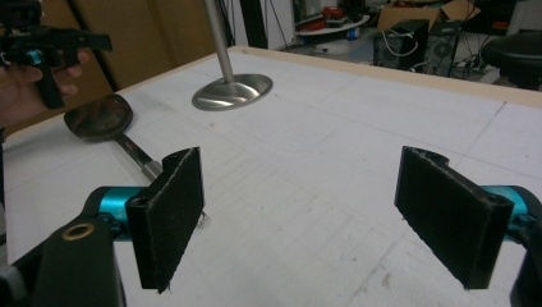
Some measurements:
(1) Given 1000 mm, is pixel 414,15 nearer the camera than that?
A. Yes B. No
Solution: B. No
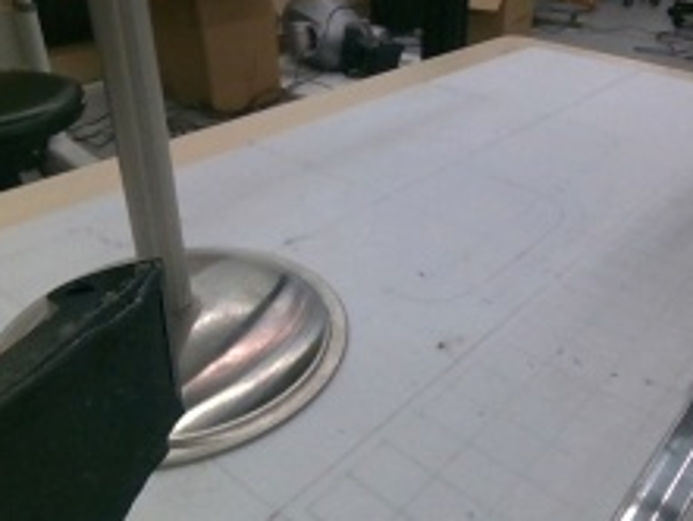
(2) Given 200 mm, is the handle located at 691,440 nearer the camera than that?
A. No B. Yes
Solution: A. No
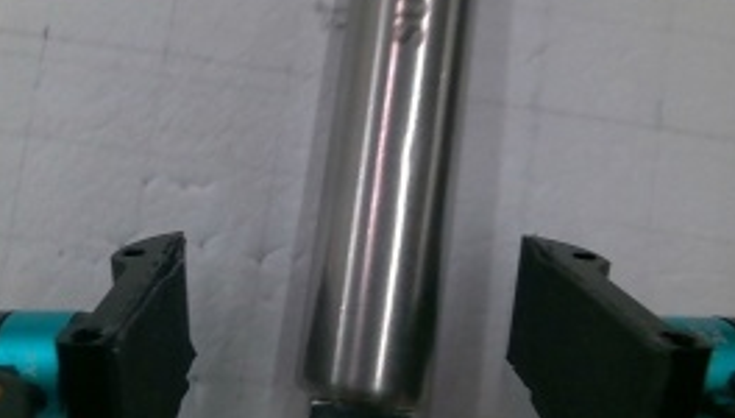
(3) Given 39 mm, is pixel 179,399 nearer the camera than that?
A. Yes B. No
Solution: B. No
